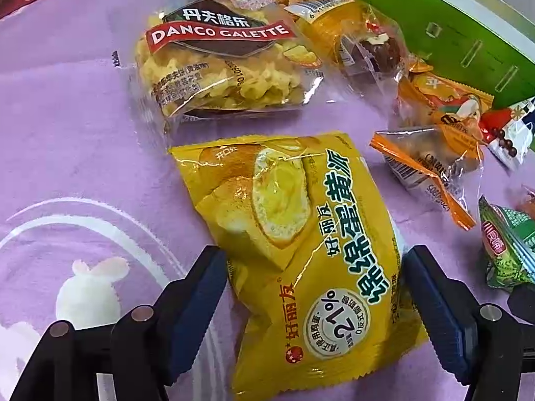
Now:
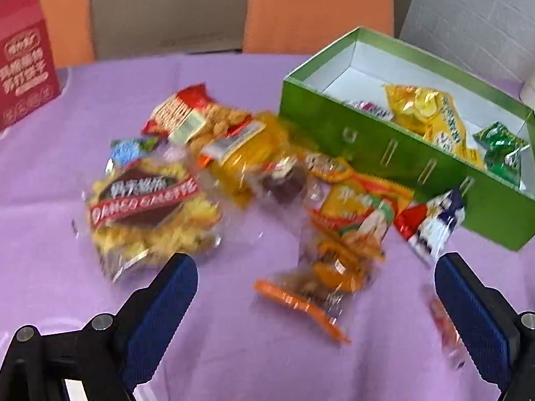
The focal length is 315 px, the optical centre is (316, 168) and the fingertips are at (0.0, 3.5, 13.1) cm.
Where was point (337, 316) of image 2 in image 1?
[459, 191]
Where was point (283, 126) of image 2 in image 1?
[369, 6]
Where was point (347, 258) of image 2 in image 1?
[458, 134]
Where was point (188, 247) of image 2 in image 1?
[281, 87]
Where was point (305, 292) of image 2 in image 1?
[425, 158]
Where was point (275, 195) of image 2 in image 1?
[372, 62]
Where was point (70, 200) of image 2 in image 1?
[102, 58]
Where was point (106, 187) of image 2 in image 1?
[173, 12]
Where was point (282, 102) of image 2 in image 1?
out of view
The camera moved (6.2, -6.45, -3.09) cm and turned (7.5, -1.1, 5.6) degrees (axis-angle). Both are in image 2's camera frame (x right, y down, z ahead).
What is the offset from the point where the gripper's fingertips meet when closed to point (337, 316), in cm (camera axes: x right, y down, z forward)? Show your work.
Same point in image 1: (459, 191)
Lens distortion: large, but it has little effect on this depth
Without the rotation = (459, 191) rotated by (-7.5, 1.1, -5.6) degrees = (472, 219)
Shift in x = 472 − 337 = 135 px
Pixels from centre = 472 − 316 = 156 px
Depth = (focal length × move right − pixels from centre × move ahead) / shift = (315 × 6.2 − 156 × (-3.09)) / 135 = (1953 − (-482.04)) / 135 = 2435.04 / 135 = 18.0 cm
Right of the camera ≈ 1.3 cm
Down from the camera ≈ 9.2 cm
From the fingertips = (right, down, depth) − fingertips = (1.3, 9.2, 18.0) − (0.0, 3.5, 13.1) = (1.3, 5.7, 4.9) cm
If I closed now, would that point be between the fingertips? no
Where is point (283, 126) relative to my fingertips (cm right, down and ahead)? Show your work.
Same point in image 1: (369, 6)
Lens distortion: too large to triangulate
Estimated depth ≈ 26.7 cm
Right of the camera = (x − centre x) × depth / focal length = (283 − 316) × 26.7 / 315 = -2.8 cm
Down from the camera = (y − centre y) × depth / focal length = (126 − 168) × 26.7 / 315 = -3.6 cm
From the fingertips = (right, down, depth) − fingertips = (-2.8, -3.6, 26.7) − (0.0, 3.5, 13.1) = (-2.8, -7.1, 13.6) cm
If I closed now, would that point be between the fingertips? no
